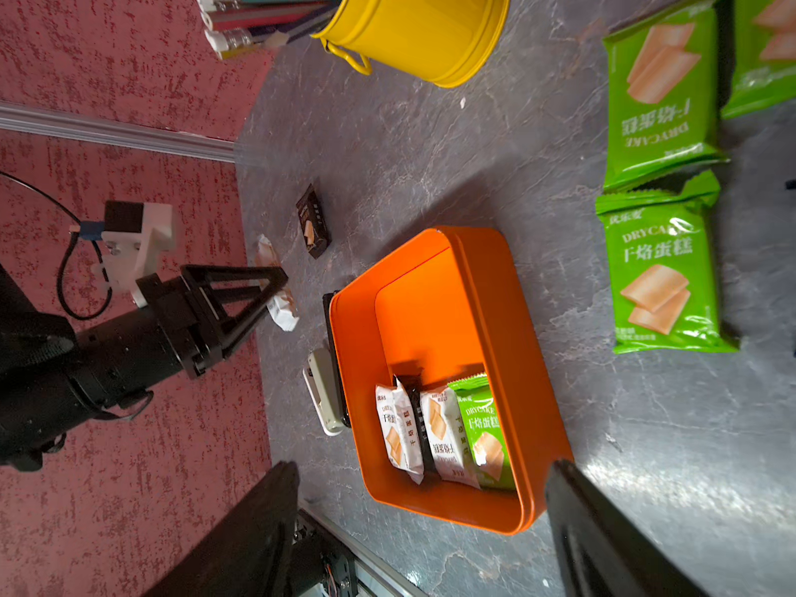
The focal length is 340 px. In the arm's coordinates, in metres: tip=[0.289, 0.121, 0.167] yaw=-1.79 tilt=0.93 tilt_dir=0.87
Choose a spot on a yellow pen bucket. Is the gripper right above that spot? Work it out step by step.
Yellow pen bucket: at (435, 38)
Where the gripper would land: (625, 370)
Gap right in the picture ~ -0.104 m
Gap up in the picture ~ 0.195 m
Picture right, in the arm's axes = (cos(yaw), sin(yaw)) = (cos(-1.79), sin(-1.79)) = (-0.217, -0.976)
Picture up, in the arm's axes = (-sin(yaw), cos(yaw)) = (0.976, -0.217)
Move = gap right * picture right + gap up * picture up = -0.104 * (-0.217, -0.976) + 0.195 * (0.976, -0.217) = (0.213, 0.059) m
New position = tip + move = (0.289, 0.121) + (0.213, 0.059) = (0.502, 0.180) m
Distance to move = sqrt(0.213**2 + 0.059**2) = 0.221 m
Lined up (within 0.02 m)? 0.221 >= 0.02, so no
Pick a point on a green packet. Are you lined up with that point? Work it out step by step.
Green packet: at (657, 222)
Where the gripper would land: (625, 370)
Gap right in the picture ~ 0.017 m
Gap up in the picture ~ 0.077 m
Picture right, in the arm's axes = (cos(yaw), sin(yaw)) = (cos(-1.79), sin(-1.79)) = (-0.217, -0.976)
Picture up, in the arm's axes = (-sin(yaw), cos(yaw)) = (0.976, -0.217)
Move = gap right * picture right + gap up * picture up = 0.017 * (-0.217, -0.976) + 0.077 * (0.976, -0.217) = (0.071, -0.033) m
New position = tip + move = (0.289, 0.121) + (0.071, -0.033) = (0.360, 0.088) m
Distance to move = sqrt(0.071**2 + (-0.033)**2) = 0.078 m
Lined up (within 0.02 m)? 0.078 >= 0.02, so no
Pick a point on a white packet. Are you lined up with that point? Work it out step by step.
White packet: at (441, 407)
Where the gripper would land: (625, 370)
Gap right in the picture ~ -0.129 m
Gap up in the picture ~ -0.056 m
Picture right, in the arm's axes = (cos(yaw), sin(yaw)) = (cos(-1.79), sin(-1.79)) = (-0.217, -0.976)
Picture up, in the arm's axes = (-sin(yaw), cos(yaw)) = (0.976, -0.217)
Move = gap right * picture right + gap up * picture up = -0.129 * (-0.217, -0.976) + (-0.056) * (0.976, -0.217) = (-0.027, 0.138) m
New position = tip + move = (0.289, 0.121) + (-0.027, 0.138) = (0.262, 0.259) m
Distance to move = sqrt((-0.027)**2 + 0.138**2) = 0.141 m
Lined up (within 0.02 m)? 0.141 >= 0.02, so no
